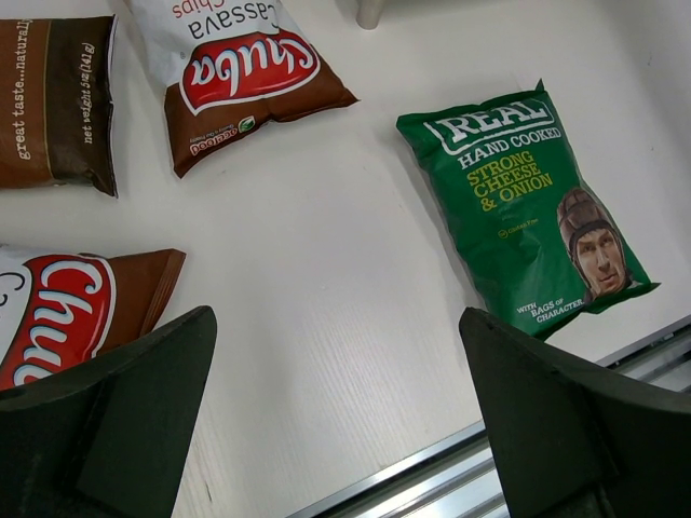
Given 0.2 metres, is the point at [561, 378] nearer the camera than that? Yes
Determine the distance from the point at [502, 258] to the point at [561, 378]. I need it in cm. 29.4 centimetres
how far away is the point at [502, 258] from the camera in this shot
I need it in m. 0.363 metres
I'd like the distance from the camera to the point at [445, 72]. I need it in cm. 46.3 centimetres
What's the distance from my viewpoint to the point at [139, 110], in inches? 15.2 inches
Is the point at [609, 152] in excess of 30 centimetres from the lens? Yes
